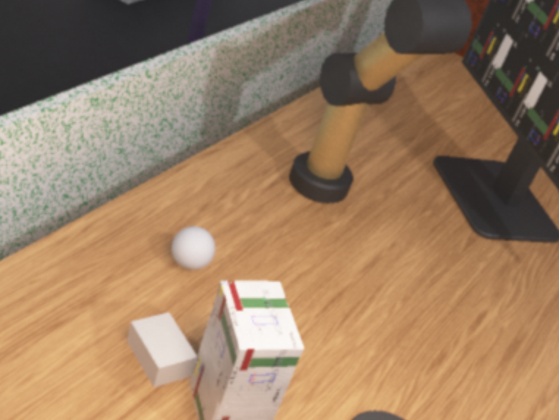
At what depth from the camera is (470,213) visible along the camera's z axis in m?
1.37

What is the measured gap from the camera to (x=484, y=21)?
1.50 metres

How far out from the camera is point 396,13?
1.06 metres

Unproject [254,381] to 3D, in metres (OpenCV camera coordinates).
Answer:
(-0.025, 0.170, 0.819)

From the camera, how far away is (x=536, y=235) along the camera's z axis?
1.37 metres

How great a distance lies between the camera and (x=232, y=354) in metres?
0.80

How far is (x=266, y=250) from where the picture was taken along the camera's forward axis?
116.6 centimetres

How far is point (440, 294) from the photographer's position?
1.19 meters

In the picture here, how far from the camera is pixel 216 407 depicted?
843 millimetres

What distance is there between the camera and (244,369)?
802 millimetres
